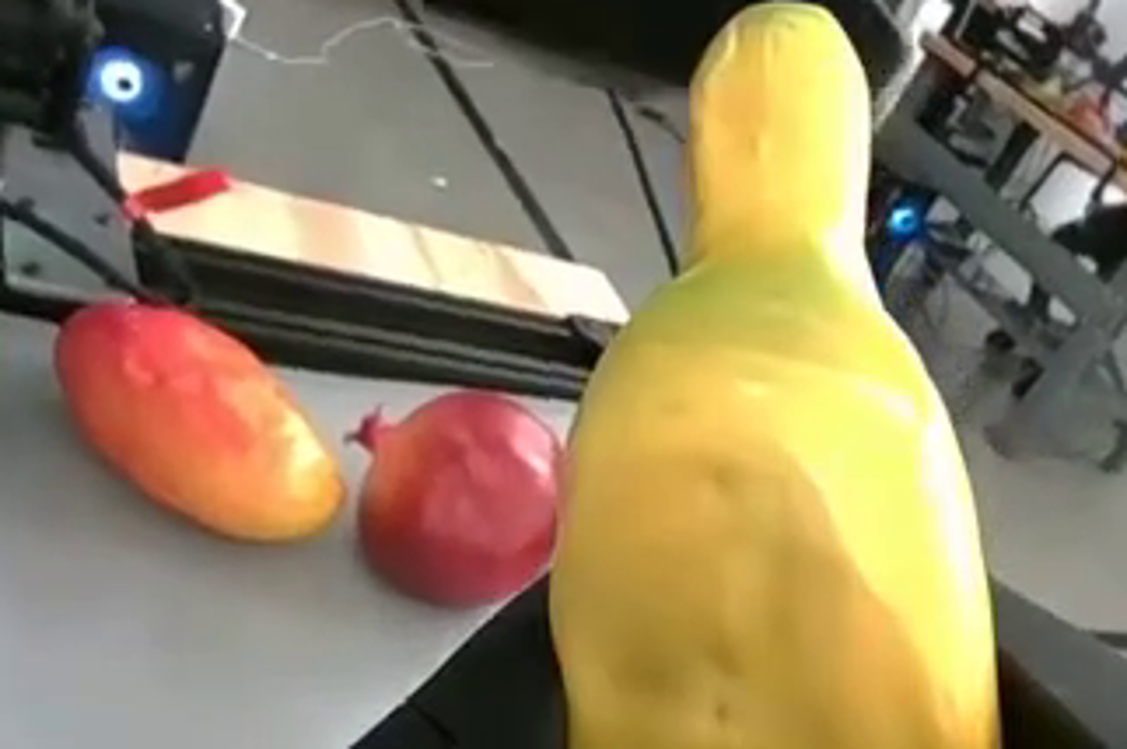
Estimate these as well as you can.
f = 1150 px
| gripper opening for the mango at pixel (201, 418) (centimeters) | 5.9 |
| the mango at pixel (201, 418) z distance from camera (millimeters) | 387 |
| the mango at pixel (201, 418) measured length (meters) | 0.109 |
